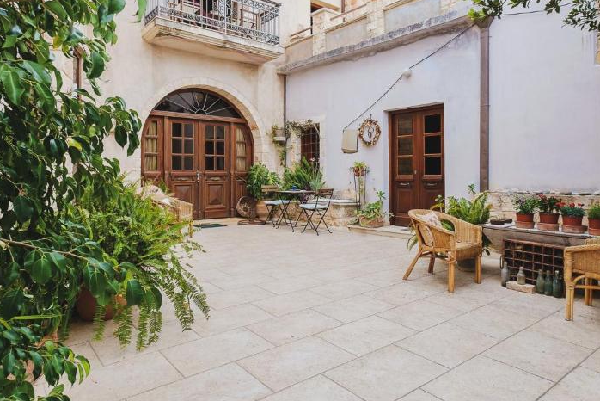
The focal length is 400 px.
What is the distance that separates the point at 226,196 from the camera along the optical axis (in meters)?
8.88

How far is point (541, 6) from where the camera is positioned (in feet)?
17.1

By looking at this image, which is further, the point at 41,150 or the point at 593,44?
the point at 593,44

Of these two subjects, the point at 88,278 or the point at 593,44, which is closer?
the point at 88,278

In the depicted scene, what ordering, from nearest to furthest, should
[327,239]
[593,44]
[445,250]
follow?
[445,250] < [593,44] < [327,239]

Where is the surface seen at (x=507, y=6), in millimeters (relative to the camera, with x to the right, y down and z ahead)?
(2800, -2626, 5343)

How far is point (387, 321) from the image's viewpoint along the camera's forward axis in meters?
2.94

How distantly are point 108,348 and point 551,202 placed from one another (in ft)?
13.5

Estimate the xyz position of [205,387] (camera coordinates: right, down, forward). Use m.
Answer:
(-0.49, 0.95, 2.05)

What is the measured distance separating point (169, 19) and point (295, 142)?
3.60 m

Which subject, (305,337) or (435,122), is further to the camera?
(435,122)

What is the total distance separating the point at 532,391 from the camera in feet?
6.74

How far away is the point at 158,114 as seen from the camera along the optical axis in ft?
25.8

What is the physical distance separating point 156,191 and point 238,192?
13.2 ft

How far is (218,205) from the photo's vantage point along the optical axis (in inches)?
345

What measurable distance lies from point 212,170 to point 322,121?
2.61m

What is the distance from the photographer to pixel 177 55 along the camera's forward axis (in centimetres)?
783

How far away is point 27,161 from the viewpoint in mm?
880

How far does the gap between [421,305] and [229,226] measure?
5.06m

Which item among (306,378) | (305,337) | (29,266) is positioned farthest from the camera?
(305,337)

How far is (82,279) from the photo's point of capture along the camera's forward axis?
879 millimetres

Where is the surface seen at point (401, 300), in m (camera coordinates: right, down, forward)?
(0.85, 0.84, 3.40)

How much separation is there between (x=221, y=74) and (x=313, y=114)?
2159 millimetres
